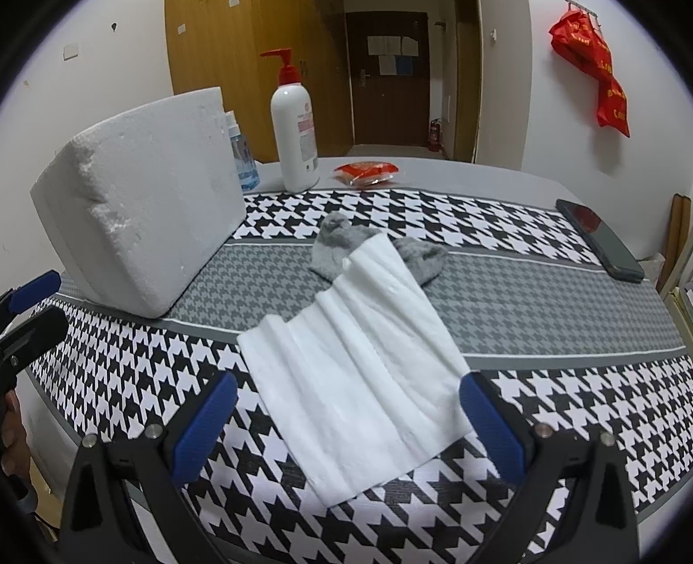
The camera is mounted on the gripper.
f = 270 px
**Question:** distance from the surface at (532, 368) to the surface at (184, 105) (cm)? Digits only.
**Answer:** 32.6

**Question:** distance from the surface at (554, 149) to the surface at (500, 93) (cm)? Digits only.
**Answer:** 51.5

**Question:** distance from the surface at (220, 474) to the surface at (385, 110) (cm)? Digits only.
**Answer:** 389.7

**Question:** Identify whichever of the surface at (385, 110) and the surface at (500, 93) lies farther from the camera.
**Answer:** surface at (385, 110)

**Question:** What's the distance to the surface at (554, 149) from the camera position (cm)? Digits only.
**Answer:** 86.4

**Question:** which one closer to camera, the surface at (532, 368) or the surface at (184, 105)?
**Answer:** surface at (532, 368)

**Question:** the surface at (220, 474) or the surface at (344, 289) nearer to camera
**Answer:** surface at (220, 474)

